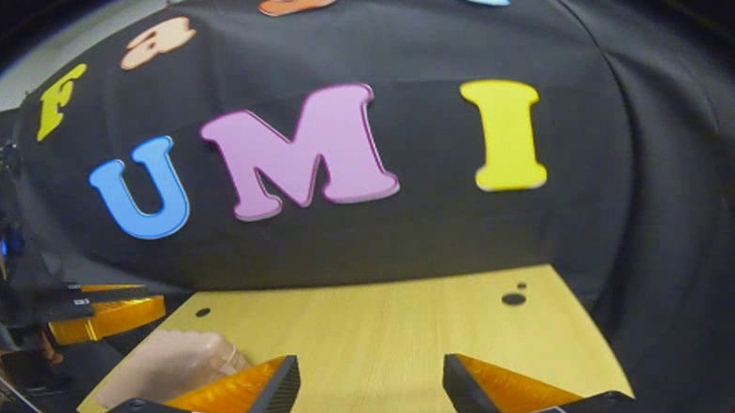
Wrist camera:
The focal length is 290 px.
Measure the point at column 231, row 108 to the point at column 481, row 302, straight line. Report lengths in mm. 682 mm
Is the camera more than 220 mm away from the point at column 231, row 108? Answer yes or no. Yes.
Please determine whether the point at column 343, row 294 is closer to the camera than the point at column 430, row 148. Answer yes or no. No.
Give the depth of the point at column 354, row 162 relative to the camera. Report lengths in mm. Roughly 545 mm from the viewpoint.
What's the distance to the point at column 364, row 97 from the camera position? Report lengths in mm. It's 481 mm away.
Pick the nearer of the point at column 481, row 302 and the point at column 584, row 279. That's the point at column 481, row 302.
